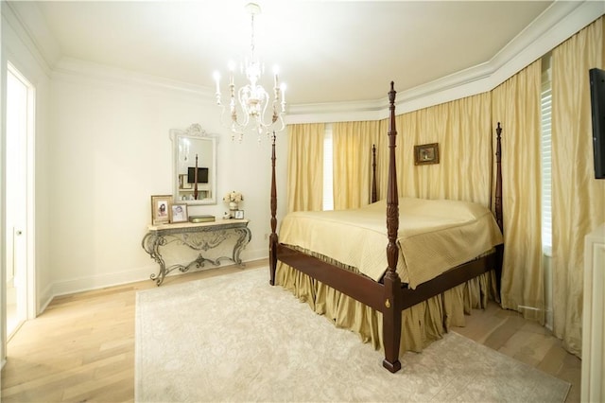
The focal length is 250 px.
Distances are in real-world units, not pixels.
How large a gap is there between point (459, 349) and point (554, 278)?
3.41ft

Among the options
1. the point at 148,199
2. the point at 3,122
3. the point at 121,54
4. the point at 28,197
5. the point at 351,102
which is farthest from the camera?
the point at 351,102

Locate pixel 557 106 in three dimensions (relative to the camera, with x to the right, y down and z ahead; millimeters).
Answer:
(2083, -777, 2016)

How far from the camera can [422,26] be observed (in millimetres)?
2250

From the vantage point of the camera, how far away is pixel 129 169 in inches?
126

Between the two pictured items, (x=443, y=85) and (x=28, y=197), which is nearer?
(x=28, y=197)

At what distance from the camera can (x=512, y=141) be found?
2.54 m

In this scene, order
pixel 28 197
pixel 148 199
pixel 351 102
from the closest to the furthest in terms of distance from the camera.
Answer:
pixel 28 197 < pixel 148 199 < pixel 351 102

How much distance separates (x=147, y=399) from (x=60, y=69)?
11.4 ft

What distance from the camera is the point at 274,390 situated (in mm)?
1476

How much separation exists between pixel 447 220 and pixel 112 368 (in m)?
3.02

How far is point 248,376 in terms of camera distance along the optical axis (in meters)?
1.59

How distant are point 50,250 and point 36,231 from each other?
0.61m

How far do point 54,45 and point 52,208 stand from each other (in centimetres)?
170

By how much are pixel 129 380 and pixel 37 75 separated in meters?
2.88

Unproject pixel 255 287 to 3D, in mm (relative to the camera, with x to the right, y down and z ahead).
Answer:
(-575, 1051, 3027)

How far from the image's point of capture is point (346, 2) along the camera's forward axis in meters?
1.93

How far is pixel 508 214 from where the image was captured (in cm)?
258

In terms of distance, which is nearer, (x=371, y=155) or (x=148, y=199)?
(x=148, y=199)

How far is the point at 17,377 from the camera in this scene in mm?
1560

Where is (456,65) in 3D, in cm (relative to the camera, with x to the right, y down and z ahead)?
(187, -165, 300)

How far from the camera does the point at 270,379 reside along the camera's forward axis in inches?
61.3
